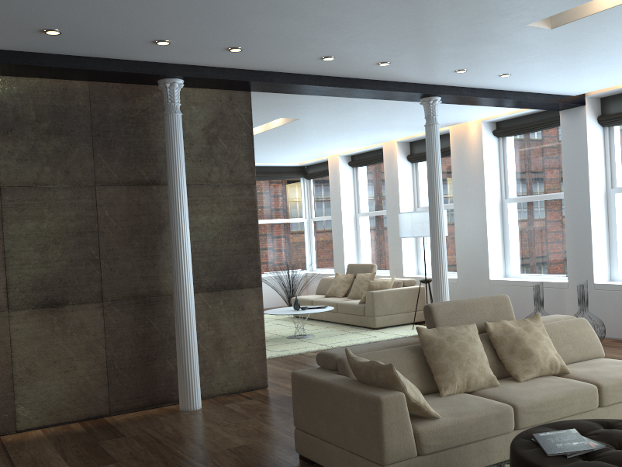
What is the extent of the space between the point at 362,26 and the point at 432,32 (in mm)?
625

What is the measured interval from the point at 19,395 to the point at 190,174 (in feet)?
7.85

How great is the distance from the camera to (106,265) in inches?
235

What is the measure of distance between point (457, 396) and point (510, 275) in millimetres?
6162

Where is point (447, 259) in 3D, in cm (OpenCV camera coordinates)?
(227, 43, 1137)

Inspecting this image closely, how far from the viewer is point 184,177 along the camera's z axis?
6.07 metres

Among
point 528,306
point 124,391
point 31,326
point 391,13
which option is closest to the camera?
point 391,13

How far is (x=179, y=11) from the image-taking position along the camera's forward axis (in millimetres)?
4577

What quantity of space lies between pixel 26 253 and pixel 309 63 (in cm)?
290

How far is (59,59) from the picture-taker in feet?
17.8

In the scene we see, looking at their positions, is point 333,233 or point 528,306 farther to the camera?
point 333,233

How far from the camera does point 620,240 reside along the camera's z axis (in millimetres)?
8599

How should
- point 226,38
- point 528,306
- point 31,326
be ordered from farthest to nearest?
point 528,306 → point 31,326 → point 226,38

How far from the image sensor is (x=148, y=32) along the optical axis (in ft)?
16.4

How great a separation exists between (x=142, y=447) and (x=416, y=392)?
87.3 inches

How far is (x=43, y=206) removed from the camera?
18.8ft

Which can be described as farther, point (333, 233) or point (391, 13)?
point (333, 233)

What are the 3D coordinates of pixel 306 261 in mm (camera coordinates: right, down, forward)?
(-93, 609, 15167)

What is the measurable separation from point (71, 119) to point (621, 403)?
4823 mm

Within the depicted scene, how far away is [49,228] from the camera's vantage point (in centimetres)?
574

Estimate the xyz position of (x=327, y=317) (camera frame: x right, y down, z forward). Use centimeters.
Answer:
(28, 139, 1129)

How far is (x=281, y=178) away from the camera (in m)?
14.8
